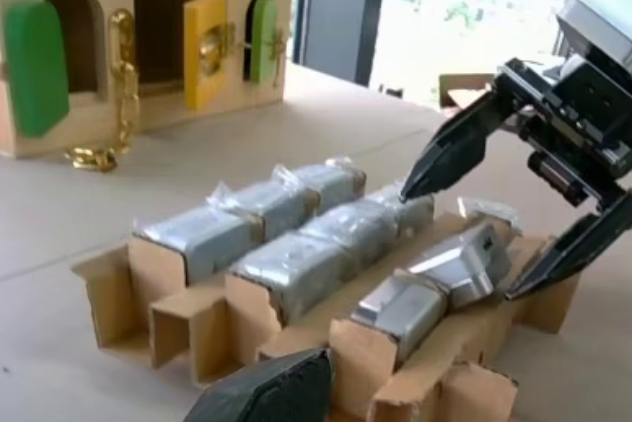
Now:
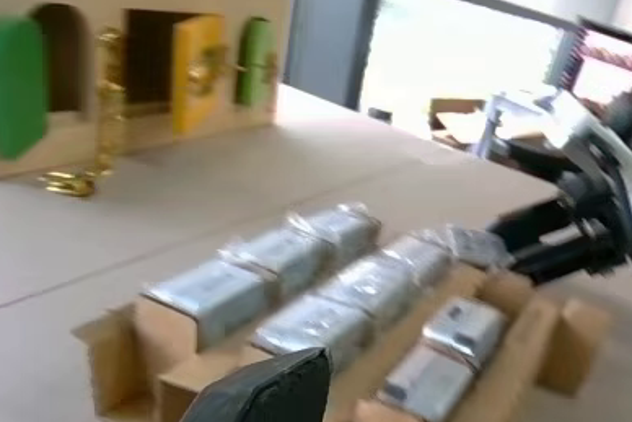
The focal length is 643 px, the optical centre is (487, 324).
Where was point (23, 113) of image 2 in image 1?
[45, 93]
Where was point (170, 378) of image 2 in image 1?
[160, 306]
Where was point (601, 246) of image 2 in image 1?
moved
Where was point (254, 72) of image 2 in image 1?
[262, 49]
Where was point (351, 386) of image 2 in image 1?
[328, 312]
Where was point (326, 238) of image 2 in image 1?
[311, 188]
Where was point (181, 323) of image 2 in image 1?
[170, 259]
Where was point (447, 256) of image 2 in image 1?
[428, 203]
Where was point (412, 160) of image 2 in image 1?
[416, 130]
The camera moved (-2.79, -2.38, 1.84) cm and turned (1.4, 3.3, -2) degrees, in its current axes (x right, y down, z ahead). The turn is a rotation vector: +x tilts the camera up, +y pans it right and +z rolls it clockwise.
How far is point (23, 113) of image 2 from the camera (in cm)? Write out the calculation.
Same point in image 1: (45, 93)
Lens distortion: too large to triangulate
Estimated depth ≈ 34.2 cm
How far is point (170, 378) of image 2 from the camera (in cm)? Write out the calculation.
Same point in image 1: (160, 306)
Lens distortion: small
Corrected for the turn = (160, 306) rotated by (-1.4, -3.3, 2) degrees = (113, 309)
Disparity in y = 309 - 378 = -69 px
Pixels from centre = 309 - 324 = -15 px
Depth = (focal length · move down - pixels from centre · move ahead) / disparity = (643 · (-2.38) - (-15) · 1.84) / (-69) = (-1530.34 - (-27.6)) / (-69) = -1502.74 / (-69) = 21.8 cm
